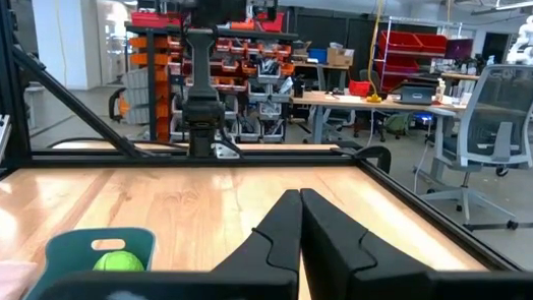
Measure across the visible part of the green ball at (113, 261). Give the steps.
True size ≈ 3.7 cm
Opposite edges: (98, 261), (139, 261)
Size in the image = 139 - 98 = 41 px
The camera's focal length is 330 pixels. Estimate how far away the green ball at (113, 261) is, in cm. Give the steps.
Depth = focal length × true size / size in the image = 330 × 3.7 / 41 = 29.8 cm
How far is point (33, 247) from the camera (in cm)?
39.6
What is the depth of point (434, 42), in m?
3.560
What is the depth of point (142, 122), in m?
2.397
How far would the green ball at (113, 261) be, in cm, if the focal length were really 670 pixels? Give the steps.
Depth = focal length × true size / size in the image = 670 × 3.7 / 41 = 60.5 cm
